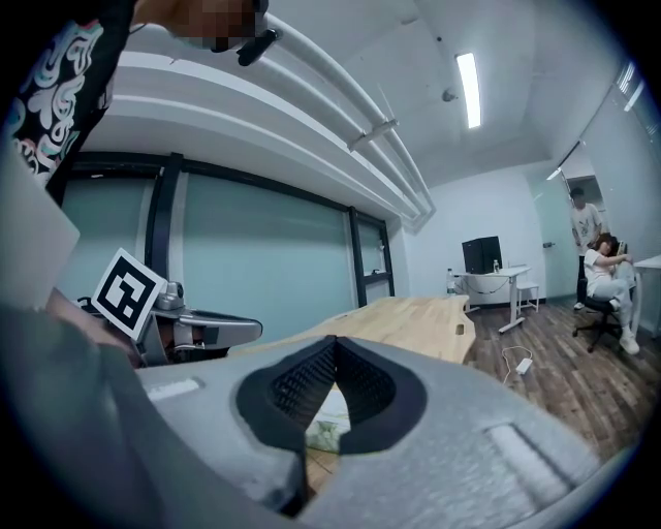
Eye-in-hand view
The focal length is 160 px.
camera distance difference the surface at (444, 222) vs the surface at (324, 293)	1.3m
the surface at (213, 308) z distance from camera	0.8m
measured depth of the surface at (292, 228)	1.3m
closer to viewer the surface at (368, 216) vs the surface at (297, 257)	the surface at (297, 257)
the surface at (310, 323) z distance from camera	1.3m
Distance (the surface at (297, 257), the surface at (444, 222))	3.0m
